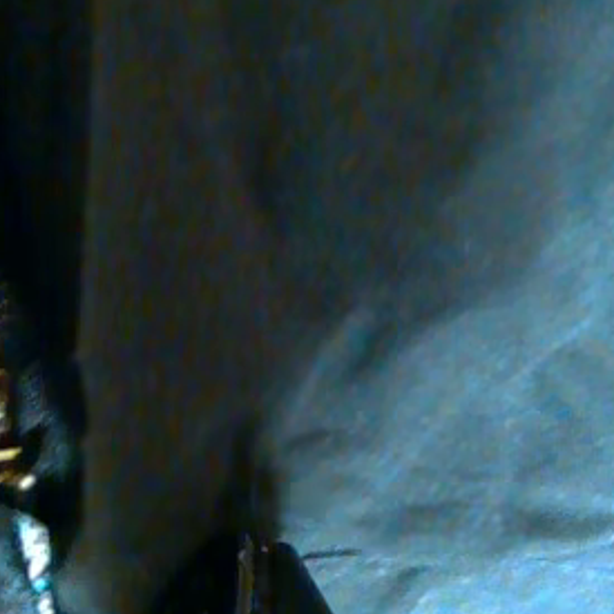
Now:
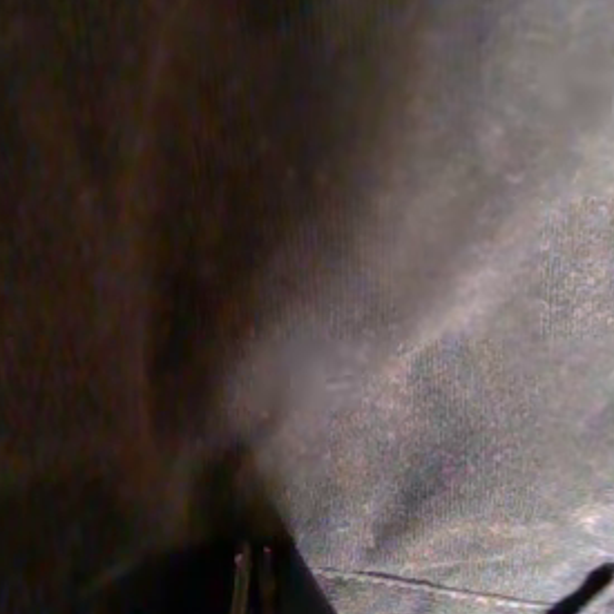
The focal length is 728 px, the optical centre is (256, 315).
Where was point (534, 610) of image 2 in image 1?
out of view
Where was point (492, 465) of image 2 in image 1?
[596, 445]
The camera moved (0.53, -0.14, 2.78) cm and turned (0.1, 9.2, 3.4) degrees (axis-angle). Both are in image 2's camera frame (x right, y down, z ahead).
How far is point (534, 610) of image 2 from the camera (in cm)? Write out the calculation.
In image 1: out of view, so can't triangulate
Depth ≈ 11.7 cm
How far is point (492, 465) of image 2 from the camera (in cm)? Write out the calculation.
In image 1: (596, 445)
Lens distortion: small
Without the rotation = (596, 445) rotated by (-0.1, -9.2, -3.4) degrees = (469, 423)
Disparity in y = 423 − 465 = -42 px
Pixels from centre = 423 − 315 = 108 px
Depth = (focal length × move down − pixels from centre × move ahead) / disparity = (728 × (-0.14) − 108 × 2.78) / (-42) = (-101.92 − 300.24) / (-42) = -402.16 / (-42) = 9.6 cm
